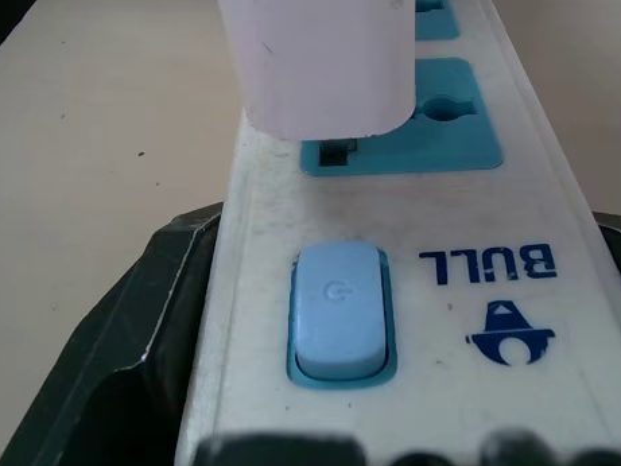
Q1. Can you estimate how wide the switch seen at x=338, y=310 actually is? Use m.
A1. 0.011m

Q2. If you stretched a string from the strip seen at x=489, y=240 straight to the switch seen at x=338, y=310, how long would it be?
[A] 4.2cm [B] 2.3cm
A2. B

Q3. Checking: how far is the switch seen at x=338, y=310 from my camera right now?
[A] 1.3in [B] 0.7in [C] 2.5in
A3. C

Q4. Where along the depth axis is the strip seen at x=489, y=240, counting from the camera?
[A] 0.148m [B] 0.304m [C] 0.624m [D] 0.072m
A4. D

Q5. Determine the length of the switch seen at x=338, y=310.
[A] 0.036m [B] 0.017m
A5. B

